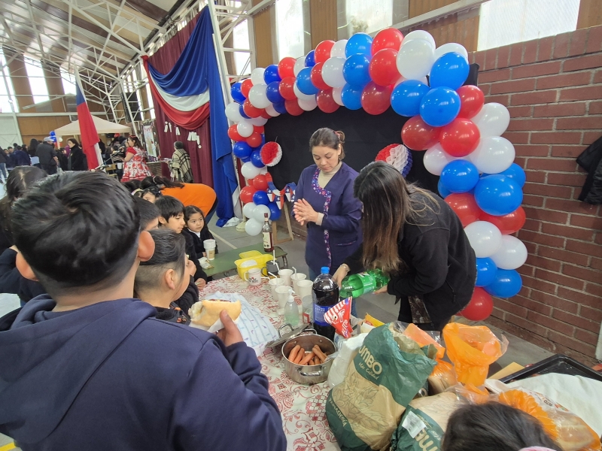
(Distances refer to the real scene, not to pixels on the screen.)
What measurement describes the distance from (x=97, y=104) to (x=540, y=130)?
21.4 metres

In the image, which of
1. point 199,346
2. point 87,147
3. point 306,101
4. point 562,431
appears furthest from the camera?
point 87,147

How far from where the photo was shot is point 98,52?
12.9 meters

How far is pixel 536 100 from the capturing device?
7.22 ft

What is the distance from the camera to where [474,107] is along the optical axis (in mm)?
2094

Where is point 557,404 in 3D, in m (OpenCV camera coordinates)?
(0.70, 0.49, 0.91)

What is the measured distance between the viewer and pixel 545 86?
2.14m

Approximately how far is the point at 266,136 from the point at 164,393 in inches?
174

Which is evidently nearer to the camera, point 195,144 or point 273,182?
point 273,182

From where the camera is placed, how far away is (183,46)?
635 cm

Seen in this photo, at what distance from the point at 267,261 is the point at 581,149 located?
6.81ft

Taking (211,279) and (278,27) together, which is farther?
(278,27)

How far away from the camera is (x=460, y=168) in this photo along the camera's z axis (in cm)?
214

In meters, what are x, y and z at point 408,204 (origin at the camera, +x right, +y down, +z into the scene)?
(0.43, -0.09, 1.32)

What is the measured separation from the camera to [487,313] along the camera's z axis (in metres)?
2.37

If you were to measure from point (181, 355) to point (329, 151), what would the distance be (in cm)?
165

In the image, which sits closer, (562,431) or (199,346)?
(199,346)

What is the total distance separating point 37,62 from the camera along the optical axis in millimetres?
16312

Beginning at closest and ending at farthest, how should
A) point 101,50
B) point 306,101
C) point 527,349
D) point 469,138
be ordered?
point 469,138
point 527,349
point 306,101
point 101,50

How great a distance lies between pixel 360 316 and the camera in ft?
9.61

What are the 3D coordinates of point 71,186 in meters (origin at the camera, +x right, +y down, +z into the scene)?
(-0.38, -0.07, 0.56)

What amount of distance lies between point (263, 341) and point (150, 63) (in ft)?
28.6

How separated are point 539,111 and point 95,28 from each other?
40.4 ft
